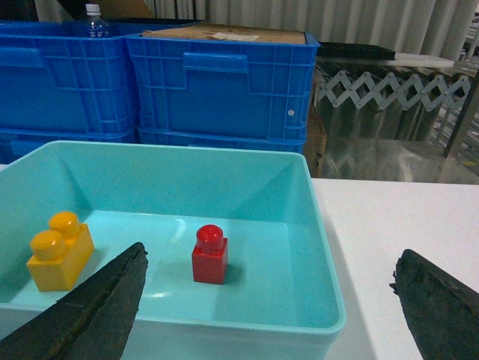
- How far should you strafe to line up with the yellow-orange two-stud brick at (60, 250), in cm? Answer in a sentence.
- The lateral move that lines the hand up with the yellow-orange two-stud brick at (60, 250) is 18.2cm to the left.
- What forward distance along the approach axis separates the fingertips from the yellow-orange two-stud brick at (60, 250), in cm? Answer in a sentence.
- Moving straight along its axis, the tool tip reaches the level of the yellow-orange two-stud brick at (60, 250) after 13.0cm.
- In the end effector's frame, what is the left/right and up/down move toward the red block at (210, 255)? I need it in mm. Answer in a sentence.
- To line the gripper up with the red block at (210, 255) in its own frame, it should move 44mm to the left and 130mm down.
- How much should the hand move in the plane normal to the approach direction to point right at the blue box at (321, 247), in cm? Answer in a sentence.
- To center the blue box at (321, 247) on the tool axis, the gripper moves 4.6cm to the right and 7.9cm down.
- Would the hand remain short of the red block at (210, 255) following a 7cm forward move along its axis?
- Yes
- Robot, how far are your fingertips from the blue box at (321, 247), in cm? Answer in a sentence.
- The blue box at (321, 247) lies roughly 13.1cm from the fingertips.
